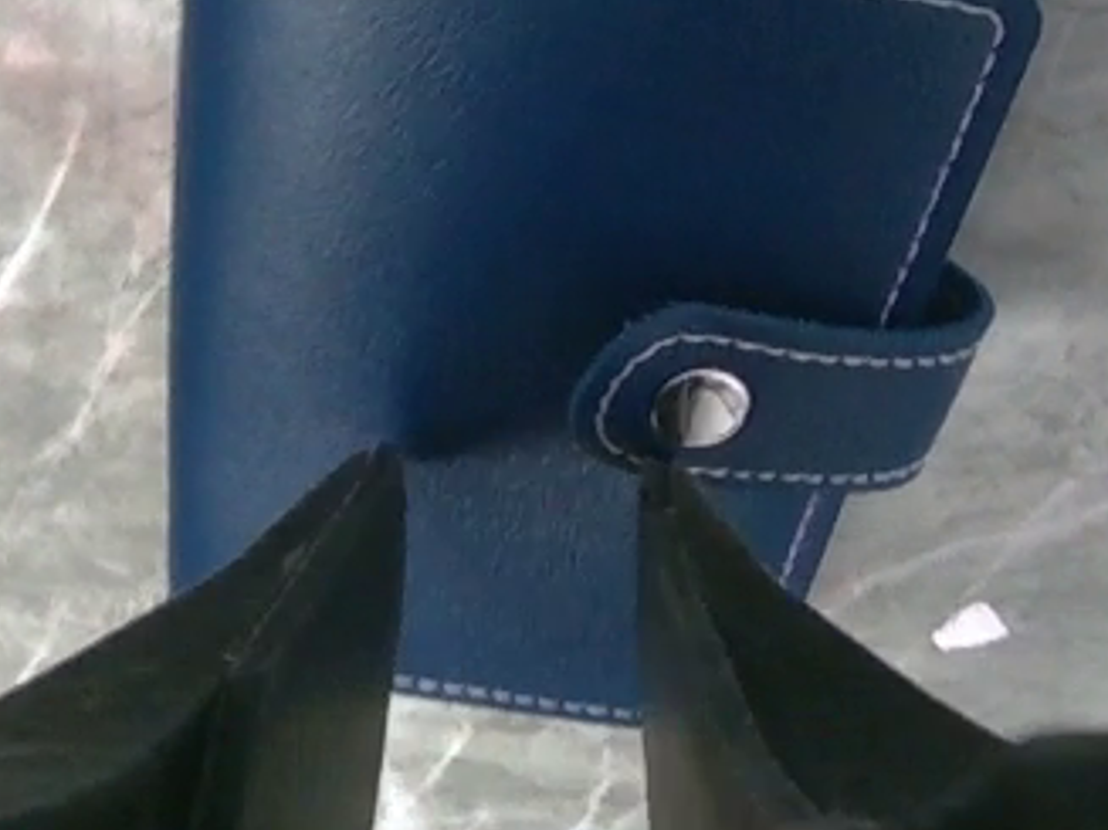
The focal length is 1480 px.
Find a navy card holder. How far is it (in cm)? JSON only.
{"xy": [608, 52], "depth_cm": 12.8}
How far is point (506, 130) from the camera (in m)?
0.133
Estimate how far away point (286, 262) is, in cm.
14.3
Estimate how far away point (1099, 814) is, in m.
0.032
